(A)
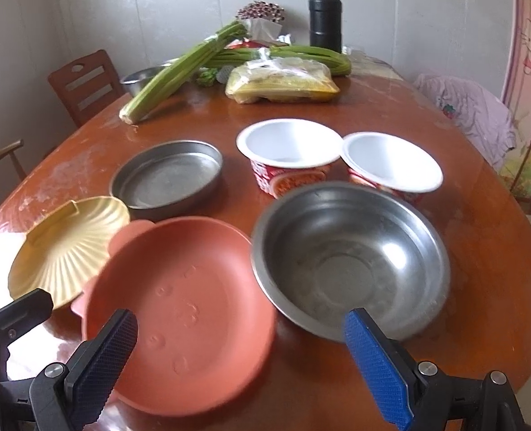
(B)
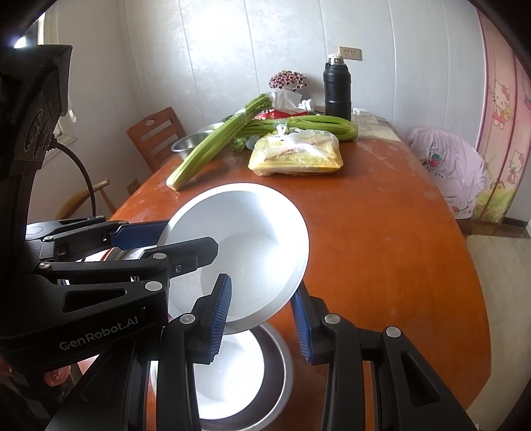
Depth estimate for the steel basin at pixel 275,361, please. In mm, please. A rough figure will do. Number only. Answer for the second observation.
158

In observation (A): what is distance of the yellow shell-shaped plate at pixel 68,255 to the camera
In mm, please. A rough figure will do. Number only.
230

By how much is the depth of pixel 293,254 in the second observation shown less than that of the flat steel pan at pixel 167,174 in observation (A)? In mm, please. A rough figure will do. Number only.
213

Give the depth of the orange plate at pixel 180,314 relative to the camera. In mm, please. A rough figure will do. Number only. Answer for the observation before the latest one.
186

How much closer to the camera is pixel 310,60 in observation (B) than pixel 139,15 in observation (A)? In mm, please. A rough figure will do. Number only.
171

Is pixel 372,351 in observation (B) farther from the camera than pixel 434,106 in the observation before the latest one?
no

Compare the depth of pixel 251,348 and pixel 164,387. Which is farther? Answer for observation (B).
pixel 251,348

